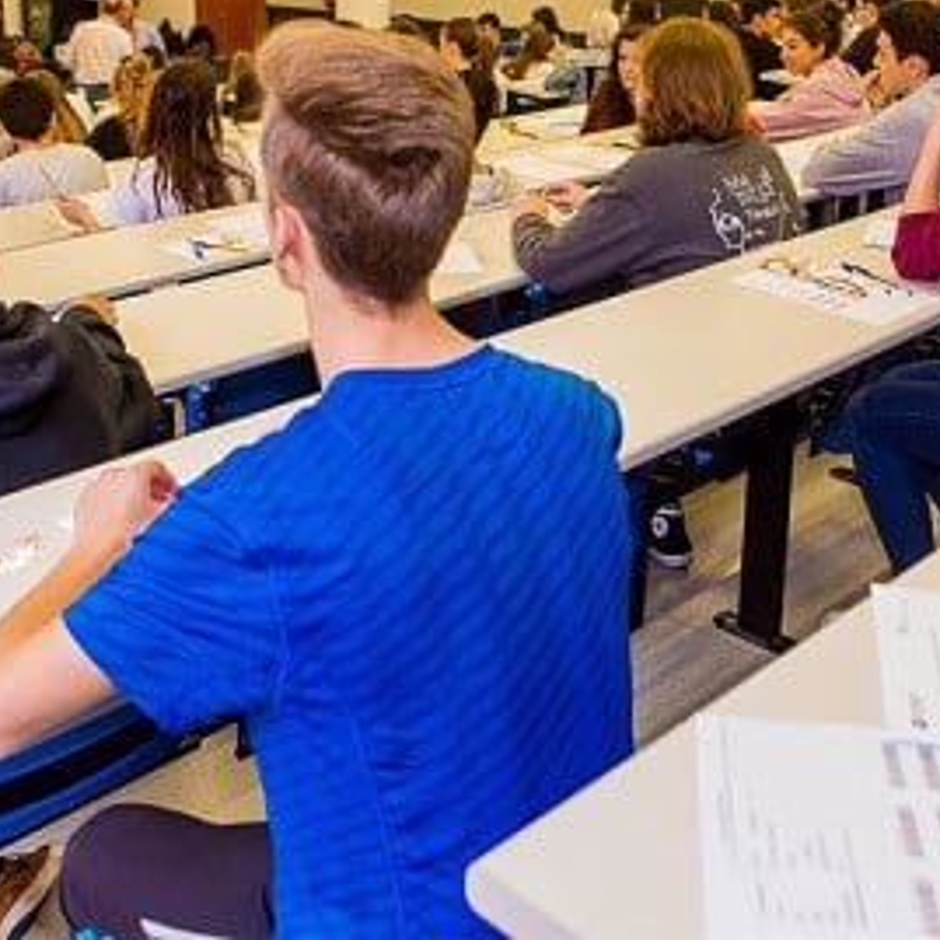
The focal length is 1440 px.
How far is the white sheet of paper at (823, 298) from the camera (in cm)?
285.7
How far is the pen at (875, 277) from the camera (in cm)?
297.7
